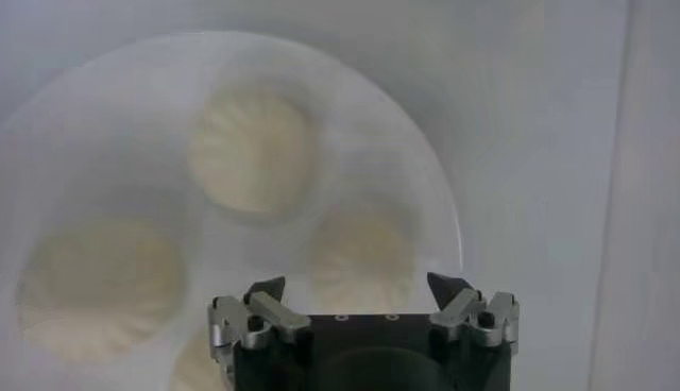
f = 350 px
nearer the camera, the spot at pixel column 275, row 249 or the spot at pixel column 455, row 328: The spot at pixel column 455, row 328
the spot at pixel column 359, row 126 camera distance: 250 mm
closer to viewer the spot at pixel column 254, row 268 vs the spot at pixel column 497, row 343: The spot at pixel column 497, row 343
